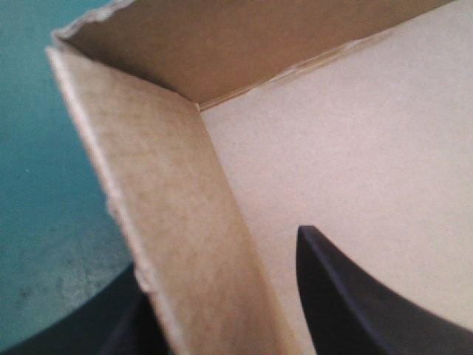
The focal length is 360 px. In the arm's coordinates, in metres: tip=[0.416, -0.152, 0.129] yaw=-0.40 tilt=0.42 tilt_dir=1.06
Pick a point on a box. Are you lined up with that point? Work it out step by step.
Box: at (239, 122)
Spot straight below the gripper: (231, 230)
Offset right in the picture ≈ 0.005 m
Offset up in the picture ≈ 0.052 m
Picture right, in the arm's axes = (cos(yaw), sin(yaw)) = (cos(-0.40), sin(-0.40)) = (0.921, -0.389)
Picture up, in the arm's axes = (-sin(yaw), cos(yaw)) = (0.389, 0.921)
Move = offset right × picture right + offset up × picture up = 0.005 × (0.921, -0.389) + 0.052 × (0.389, 0.921) = (0.025, 0.046) m
Target = tip + move = (0.416, -0.152) + (0.025, 0.046) = (0.441, -0.106) m
Length of the move = √(0.025² + 0.046²) = 0.052 m
Lined up (within 0.02 m)? 0.052 ≥ 0.02, so no
